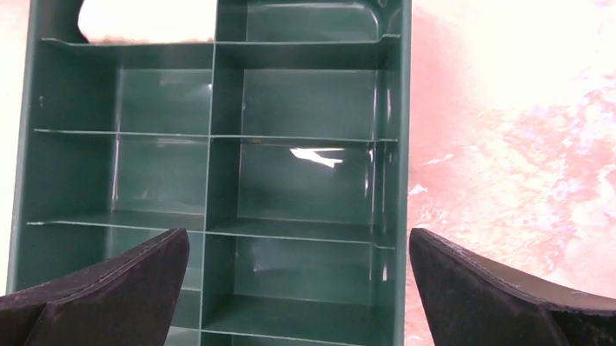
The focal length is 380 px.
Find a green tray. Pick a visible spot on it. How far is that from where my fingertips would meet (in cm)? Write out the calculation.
Where the fingertips would meet: pixel (296, 235), depth ≈ 14.6 cm
Green tray: pixel (230, 137), depth ≈ 23.4 cm
Ahead = object depth − fingertip depth = 23.4 − 14.6 = 8.8 cm
Right of the fingertips ≈ -4.3 cm
Down from the fingertips ≈ -3.9 cm
Straight-line distance = √(ahead² + right² + down²) = √(8.8² + (-4.3)² + (-3.9)²) = 10.5 cm
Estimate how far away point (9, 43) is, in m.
0.335
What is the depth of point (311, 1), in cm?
29.9
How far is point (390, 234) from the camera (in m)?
0.221
